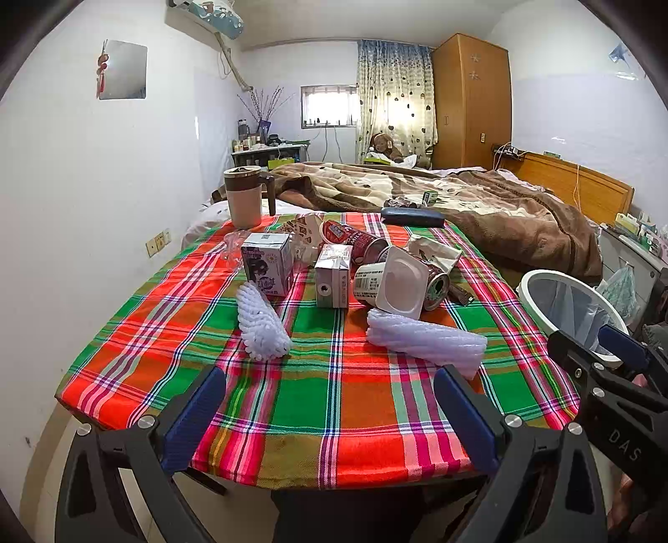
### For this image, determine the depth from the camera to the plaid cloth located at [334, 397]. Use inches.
7.5 inches

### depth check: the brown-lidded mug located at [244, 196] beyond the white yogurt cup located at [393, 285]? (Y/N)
Y

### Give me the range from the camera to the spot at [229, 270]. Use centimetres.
37.8 centimetres

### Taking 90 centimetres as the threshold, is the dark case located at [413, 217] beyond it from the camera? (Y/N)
N

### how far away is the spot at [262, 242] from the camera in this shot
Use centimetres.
29.0 centimetres

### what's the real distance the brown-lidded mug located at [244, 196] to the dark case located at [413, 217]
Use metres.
0.375 metres

